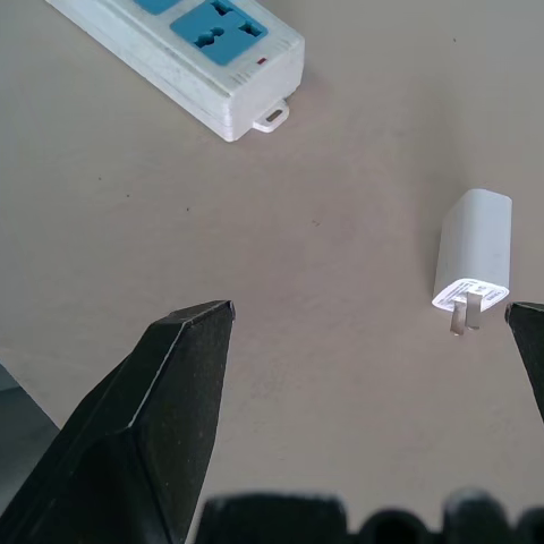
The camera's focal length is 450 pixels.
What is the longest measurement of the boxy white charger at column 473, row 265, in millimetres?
It's about 66 millimetres long.

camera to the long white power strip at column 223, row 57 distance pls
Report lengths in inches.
It's about 8.1 inches away.

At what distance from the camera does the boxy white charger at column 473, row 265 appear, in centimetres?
About 19.9 centimetres from the camera.

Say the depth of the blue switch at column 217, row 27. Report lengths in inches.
Looks like 8.3 inches.

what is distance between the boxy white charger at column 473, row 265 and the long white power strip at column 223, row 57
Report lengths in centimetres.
I get 14.8 centimetres.

